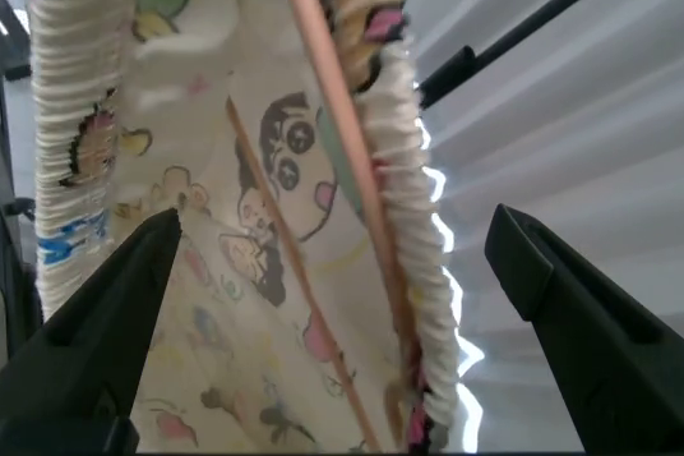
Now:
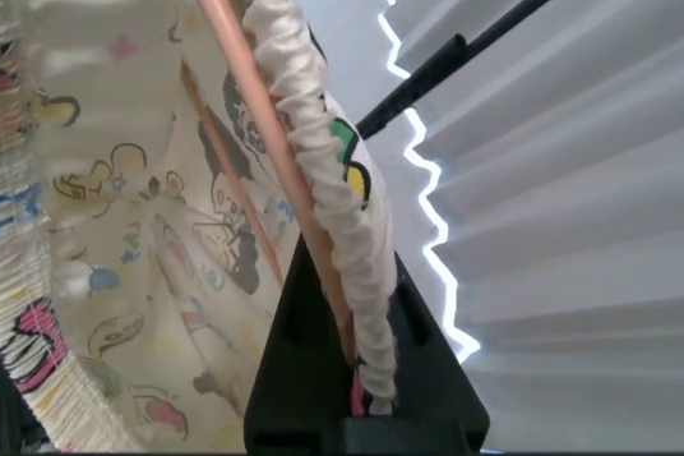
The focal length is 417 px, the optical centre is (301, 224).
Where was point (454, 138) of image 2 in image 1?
[460, 147]
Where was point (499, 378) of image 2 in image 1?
[504, 388]
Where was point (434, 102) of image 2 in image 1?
[439, 112]
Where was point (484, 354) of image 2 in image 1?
[488, 363]
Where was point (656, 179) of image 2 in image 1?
[663, 191]
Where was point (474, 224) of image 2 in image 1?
[480, 233]
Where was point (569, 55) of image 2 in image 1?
[576, 67]
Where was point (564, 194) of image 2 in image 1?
[570, 205]
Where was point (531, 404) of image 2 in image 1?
[536, 414]
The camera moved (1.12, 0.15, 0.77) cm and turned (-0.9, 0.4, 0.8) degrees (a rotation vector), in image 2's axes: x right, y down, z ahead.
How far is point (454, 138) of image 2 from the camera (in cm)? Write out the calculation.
Match in image 1: (460, 147)
Lens distortion: small
Without the rotation = (460, 147) rotated by (0.9, -0.4, -0.8) degrees = (456, 138)
Disparity in x = 456 - 454 = 2 px, too small to triangulate
Depth ≈ 134.8 cm
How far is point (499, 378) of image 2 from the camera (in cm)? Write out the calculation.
Match in image 1: (504, 388)
Lens distortion: small
Without the rotation = (504, 388) rotated by (0.9, -0.4, -0.8) degrees = (501, 377)
Disparity in x = 501 - 499 = 2 px, too small to triangulate
Depth ≈ 115.2 cm
